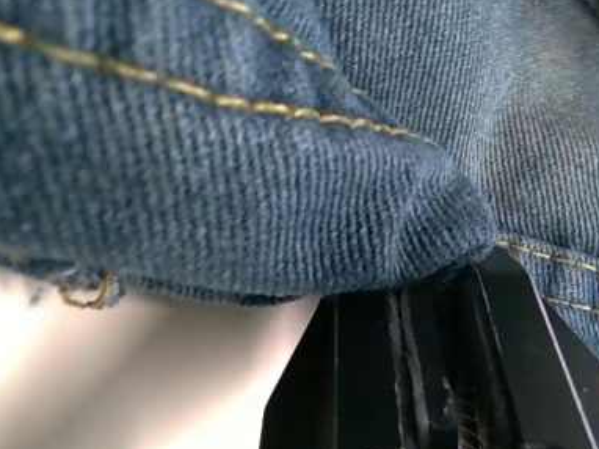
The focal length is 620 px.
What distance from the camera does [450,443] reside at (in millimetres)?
61

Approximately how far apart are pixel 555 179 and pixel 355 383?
60mm

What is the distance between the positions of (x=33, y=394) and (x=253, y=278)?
35mm

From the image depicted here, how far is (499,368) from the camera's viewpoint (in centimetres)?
6.1

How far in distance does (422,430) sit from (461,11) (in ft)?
0.194

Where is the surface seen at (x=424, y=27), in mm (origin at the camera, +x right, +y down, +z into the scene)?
(18, -28, 85)

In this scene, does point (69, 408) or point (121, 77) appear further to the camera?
point (69, 408)

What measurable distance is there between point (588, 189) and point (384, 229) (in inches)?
2.08

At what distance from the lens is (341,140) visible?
2.52 inches

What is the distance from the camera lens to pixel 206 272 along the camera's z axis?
0.064 metres

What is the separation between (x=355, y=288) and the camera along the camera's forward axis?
7.1 centimetres

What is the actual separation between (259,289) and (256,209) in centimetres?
1.0

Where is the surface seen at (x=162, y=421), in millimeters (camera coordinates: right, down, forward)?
(-20, 29, 93)

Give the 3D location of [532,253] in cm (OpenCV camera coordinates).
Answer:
(3.8, 0.5, 9.7)

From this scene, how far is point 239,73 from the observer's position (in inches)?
2.42

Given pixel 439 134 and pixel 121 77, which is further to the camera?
pixel 439 134

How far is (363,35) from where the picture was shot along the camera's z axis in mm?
83

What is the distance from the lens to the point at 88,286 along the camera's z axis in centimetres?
8.0

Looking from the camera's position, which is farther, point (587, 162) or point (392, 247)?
point (587, 162)

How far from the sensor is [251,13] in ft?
0.208

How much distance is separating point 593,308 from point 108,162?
8.2 cm
